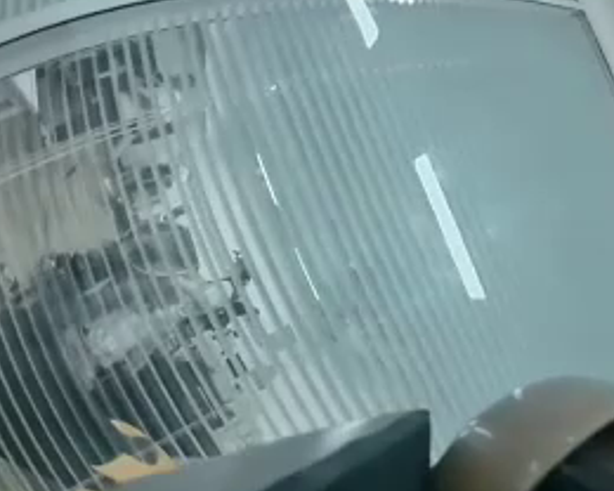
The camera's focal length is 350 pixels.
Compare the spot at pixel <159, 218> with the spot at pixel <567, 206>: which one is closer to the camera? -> spot at pixel <159, 218>
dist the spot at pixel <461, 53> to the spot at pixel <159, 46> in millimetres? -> 495
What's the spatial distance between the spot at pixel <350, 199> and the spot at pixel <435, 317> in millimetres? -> 213
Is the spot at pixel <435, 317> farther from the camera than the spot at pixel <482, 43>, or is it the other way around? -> spot at pixel <482, 43>
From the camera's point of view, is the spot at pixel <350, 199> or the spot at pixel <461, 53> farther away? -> spot at pixel <461, 53>
